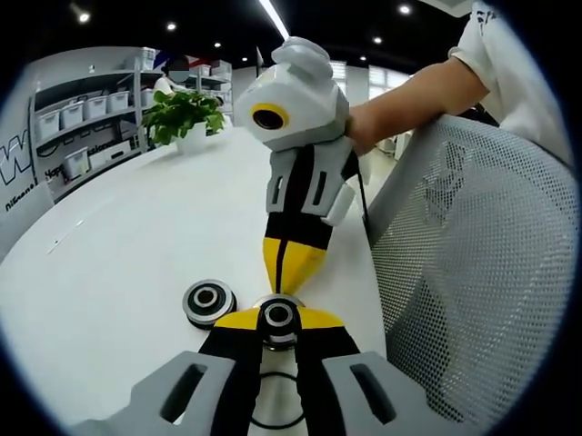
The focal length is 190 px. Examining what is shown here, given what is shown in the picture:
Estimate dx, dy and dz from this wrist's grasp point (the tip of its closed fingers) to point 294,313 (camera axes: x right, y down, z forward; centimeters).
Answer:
(0.1, 0.5, 0.7)

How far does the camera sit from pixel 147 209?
0.959ft

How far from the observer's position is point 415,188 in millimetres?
194

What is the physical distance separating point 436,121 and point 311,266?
0.243 metres

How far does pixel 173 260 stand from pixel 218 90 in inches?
185.40

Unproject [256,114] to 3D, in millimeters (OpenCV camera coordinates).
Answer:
(-22, -76, 121)

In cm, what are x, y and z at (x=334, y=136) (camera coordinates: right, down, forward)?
(3.5, -6.4, 13.2)

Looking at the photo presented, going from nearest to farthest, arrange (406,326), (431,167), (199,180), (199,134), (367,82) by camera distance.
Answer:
(406,326), (431,167), (199,180), (199,134), (367,82)

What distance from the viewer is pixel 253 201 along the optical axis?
0.308m

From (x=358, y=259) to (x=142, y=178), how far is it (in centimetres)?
62.3

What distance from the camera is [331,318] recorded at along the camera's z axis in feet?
0.294

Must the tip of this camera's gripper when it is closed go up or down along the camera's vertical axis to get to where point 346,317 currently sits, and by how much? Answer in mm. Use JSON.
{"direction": "down", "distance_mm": 19}

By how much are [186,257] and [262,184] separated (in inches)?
8.47

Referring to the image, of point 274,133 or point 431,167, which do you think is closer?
point 274,133

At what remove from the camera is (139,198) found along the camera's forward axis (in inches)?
13.30

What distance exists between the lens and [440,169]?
0.523ft

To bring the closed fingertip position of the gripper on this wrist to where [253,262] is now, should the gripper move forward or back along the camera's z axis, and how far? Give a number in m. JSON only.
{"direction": "forward", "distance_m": 0.078}

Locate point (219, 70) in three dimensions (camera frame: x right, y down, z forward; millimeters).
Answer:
(-1519, -3388, 3114)

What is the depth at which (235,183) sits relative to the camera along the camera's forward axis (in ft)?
1.247

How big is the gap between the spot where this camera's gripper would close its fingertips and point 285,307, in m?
0.014

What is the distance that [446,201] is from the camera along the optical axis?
0.144 meters

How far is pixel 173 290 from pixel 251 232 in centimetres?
11.7

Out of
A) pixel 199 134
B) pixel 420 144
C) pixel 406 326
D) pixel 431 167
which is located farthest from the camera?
pixel 199 134

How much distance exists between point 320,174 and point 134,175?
0.692 metres

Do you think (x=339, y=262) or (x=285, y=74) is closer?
(x=285, y=74)

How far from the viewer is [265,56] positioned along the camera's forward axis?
3.873 meters
